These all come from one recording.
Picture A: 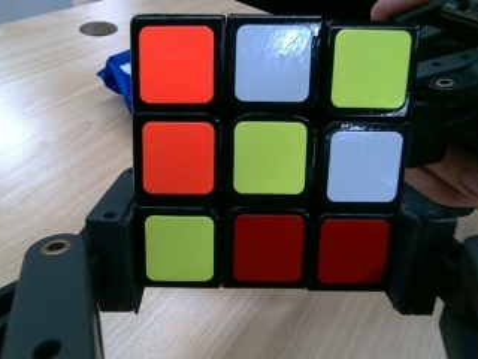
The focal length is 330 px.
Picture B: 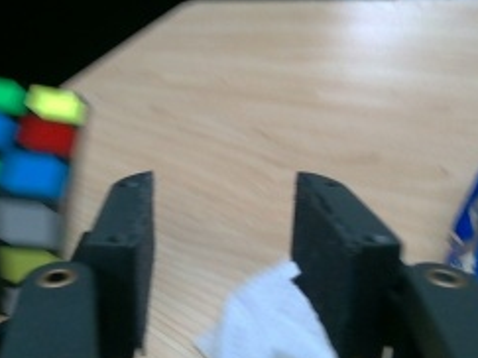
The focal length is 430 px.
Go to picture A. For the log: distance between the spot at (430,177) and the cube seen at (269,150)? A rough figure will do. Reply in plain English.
Just about 13 centimeters.
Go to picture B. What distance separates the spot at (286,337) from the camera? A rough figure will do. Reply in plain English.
Its depth is about 19 centimeters.
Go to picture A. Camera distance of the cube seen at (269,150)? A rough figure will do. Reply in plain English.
The cube seen at (269,150) sits about 7 centimeters away.
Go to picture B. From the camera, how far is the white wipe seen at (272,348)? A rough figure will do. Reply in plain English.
Looks like 19 centimeters.
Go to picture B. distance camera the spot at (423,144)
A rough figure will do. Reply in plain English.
Around 29 centimeters.
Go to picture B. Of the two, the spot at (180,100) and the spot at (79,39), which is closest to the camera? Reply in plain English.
That's the spot at (180,100).
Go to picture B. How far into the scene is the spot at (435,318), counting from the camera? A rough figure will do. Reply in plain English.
Roughly 6 centimeters from the viewpoint.
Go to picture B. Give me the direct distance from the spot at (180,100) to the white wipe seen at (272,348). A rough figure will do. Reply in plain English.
Close to 27 centimeters.
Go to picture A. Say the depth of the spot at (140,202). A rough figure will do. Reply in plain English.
Around 7 centimeters.
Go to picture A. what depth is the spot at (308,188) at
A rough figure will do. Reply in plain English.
Depth: 7 centimeters.
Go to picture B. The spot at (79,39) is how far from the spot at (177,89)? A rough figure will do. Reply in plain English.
~87 centimeters
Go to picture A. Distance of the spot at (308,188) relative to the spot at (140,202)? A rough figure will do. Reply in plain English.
Roughly 4 centimeters in a straight line.
